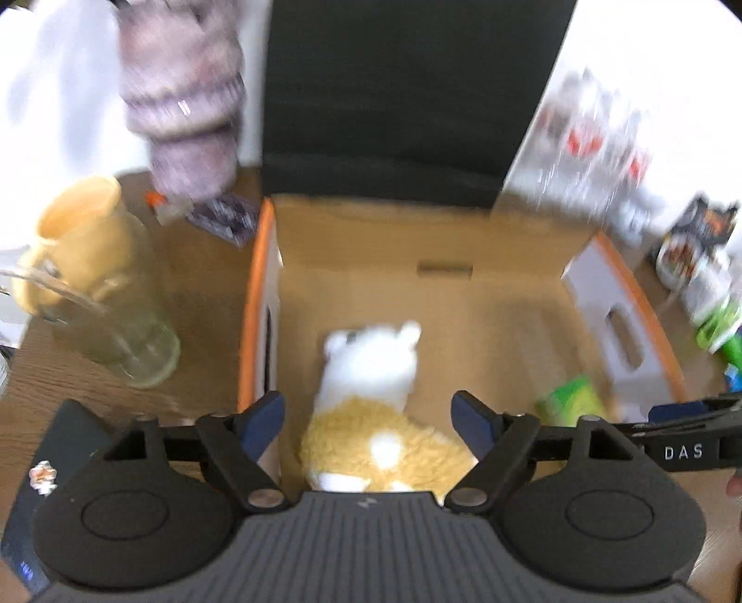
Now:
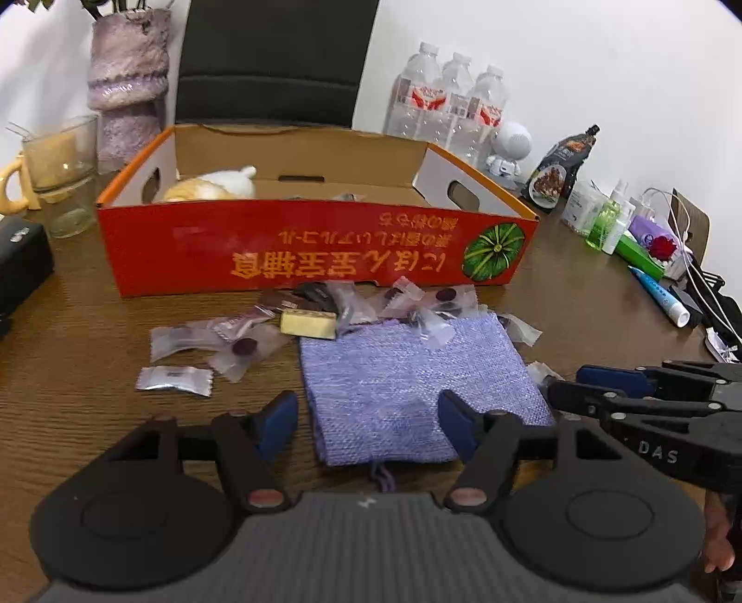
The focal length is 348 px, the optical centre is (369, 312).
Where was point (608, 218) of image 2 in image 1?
[726, 317]
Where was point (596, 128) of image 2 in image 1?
[736, 208]
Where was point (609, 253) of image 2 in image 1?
[712, 351]
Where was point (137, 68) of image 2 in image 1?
[194, 78]
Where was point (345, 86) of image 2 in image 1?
[505, 133]
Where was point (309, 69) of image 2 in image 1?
[460, 103]
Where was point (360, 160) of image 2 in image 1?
[517, 250]
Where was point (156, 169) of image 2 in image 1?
[264, 311]
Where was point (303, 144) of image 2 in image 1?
[454, 230]
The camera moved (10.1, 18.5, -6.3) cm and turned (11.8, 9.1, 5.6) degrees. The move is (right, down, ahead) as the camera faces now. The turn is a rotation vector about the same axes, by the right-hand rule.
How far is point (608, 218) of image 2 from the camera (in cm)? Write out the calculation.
In image 1: (726, 317)
Lens distortion: too large to triangulate
Depth ≈ 44.8 cm
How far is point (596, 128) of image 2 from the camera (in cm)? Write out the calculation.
In image 1: (736, 208)
Lens distortion: too large to triangulate
Depth ≈ 46.8 cm
